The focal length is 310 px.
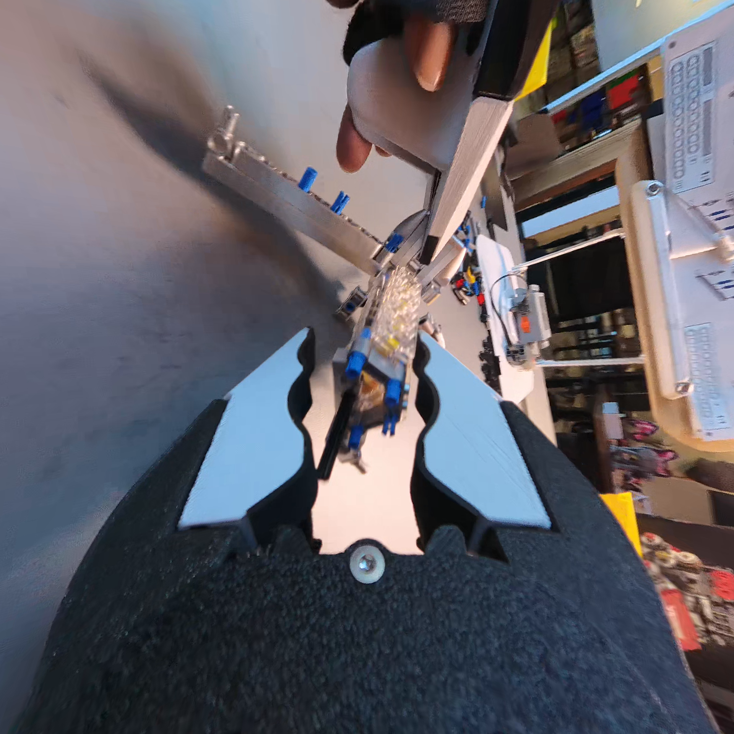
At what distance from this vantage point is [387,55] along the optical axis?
10.8cm

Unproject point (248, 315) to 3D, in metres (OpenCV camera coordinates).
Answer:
(-0.054, -0.023, 0.140)

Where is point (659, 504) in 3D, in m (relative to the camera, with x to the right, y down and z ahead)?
(1.389, 0.653, 1.464)

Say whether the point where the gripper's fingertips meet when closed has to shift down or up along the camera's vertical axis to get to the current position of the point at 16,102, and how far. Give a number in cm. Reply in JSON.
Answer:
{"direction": "up", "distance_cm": 6.4}

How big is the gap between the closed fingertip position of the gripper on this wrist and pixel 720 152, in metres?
0.357

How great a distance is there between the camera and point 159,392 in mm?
110

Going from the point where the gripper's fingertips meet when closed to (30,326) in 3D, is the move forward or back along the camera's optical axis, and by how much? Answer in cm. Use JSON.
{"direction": "back", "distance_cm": 6.5}

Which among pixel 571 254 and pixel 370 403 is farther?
pixel 571 254

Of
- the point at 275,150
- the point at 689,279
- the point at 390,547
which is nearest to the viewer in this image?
the point at 275,150

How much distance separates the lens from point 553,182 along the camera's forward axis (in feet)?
6.931

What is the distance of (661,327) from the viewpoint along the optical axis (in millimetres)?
299

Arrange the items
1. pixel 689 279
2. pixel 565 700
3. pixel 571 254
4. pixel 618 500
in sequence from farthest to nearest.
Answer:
1. pixel 571 254
2. pixel 618 500
3. pixel 689 279
4. pixel 565 700

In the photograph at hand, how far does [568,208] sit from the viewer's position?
3118 millimetres

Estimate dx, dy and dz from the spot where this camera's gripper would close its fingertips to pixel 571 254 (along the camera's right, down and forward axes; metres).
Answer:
(1.313, -0.707, 1.827)

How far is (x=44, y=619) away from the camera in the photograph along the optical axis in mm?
83

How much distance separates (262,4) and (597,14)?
15.920 ft

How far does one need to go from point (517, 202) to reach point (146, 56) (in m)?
2.683

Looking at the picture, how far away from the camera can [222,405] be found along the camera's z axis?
3.59 inches

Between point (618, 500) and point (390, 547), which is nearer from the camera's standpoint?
point (390, 547)

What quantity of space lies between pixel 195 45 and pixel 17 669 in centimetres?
22.7

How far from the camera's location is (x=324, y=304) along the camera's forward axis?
0.176 metres

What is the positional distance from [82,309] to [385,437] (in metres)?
0.162

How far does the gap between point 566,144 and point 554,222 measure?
8.358 feet

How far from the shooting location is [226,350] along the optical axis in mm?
130

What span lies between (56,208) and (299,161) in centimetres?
12.0

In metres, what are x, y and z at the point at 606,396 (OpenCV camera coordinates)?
(1.287, 0.157, 1.655)

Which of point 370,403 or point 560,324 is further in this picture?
point 560,324
